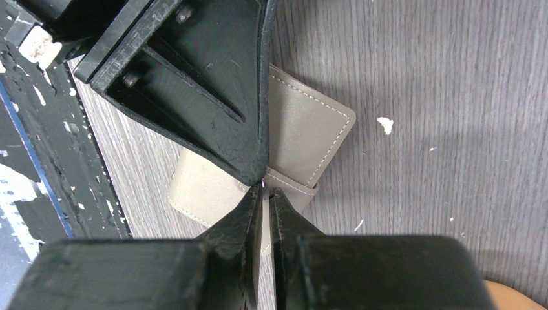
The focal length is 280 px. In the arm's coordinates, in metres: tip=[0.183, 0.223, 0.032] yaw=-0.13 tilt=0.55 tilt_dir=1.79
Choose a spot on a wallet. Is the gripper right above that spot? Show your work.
Wallet: at (311, 122)
Where the gripper would land: (274, 173)
Offset right in the picture ≈ 0.022 m
Offset up in the picture ≈ 0.038 m
Picture right, in the arm's axes = (cos(yaw), sin(yaw)) = (cos(-0.13), sin(-0.13)) = (0.992, -0.130)
Picture up, in the arm's axes = (-sin(yaw), cos(yaw)) = (0.130, 0.992)
Move = offset right · picture right + offset up · picture up = 0.022 · (0.992, -0.130) + 0.038 · (0.130, 0.992) = (0.027, 0.035) m
New position = tip + move = (0.183, 0.223) + (0.027, 0.035) = (0.210, 0.258) m
Distance to move = √(0.027² + 0.035²) = 0.044 m
Lined up (within 0.02 m)? 0.044 ≥ 0.02, so no
